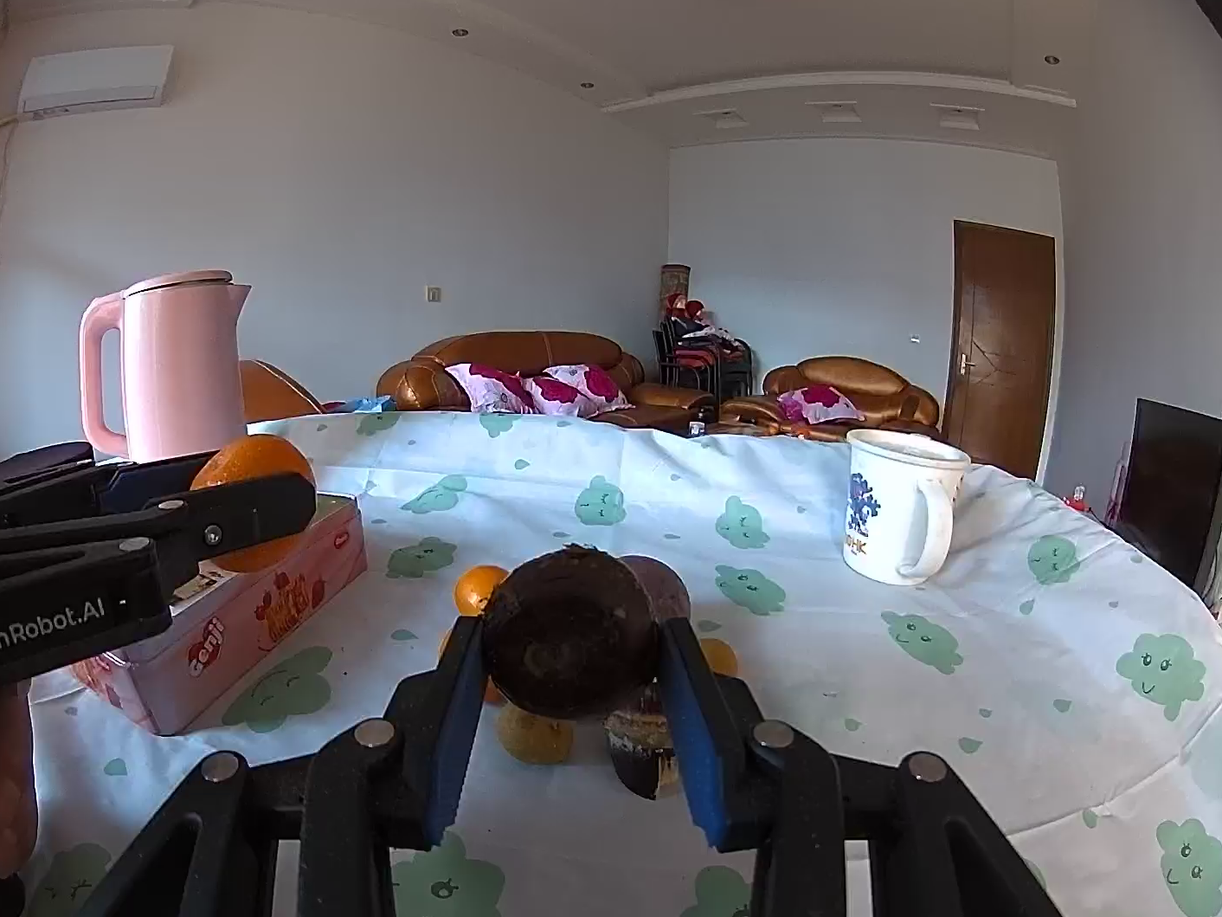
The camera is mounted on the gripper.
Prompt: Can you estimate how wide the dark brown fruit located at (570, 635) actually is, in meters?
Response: That'd be about 0.038 m.

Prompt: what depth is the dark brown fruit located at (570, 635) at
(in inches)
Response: The camera is 4.3 in from the dark brown fruit located at (570, 635).

